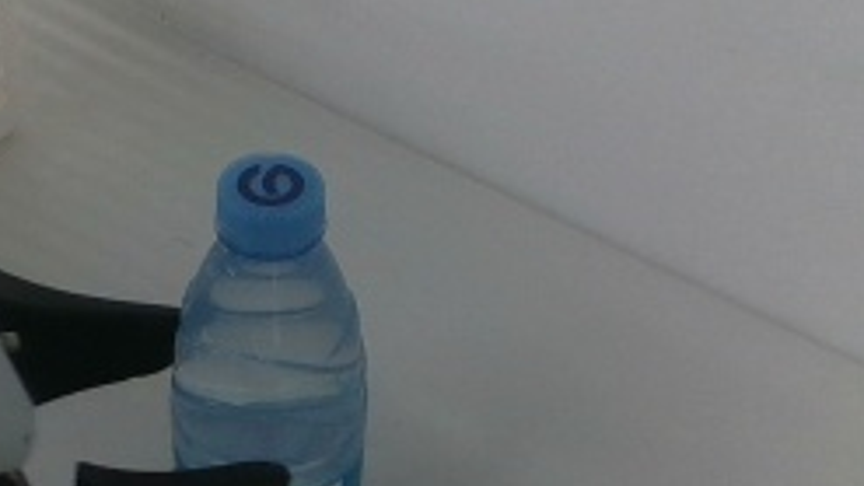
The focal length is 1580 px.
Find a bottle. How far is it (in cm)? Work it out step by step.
Position in the image: (274, 375)
Opposite edges: (173, 374), (365, 374)
Apparent size = 365 - 173 = 192 px
Physical size ≈ 6.0 cm
Depth = focal length · physical size / apparent size = 1580 · 6.0 / 192 = 49.4 cm
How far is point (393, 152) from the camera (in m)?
0.754
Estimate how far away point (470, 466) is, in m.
0.621
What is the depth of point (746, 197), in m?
0.633
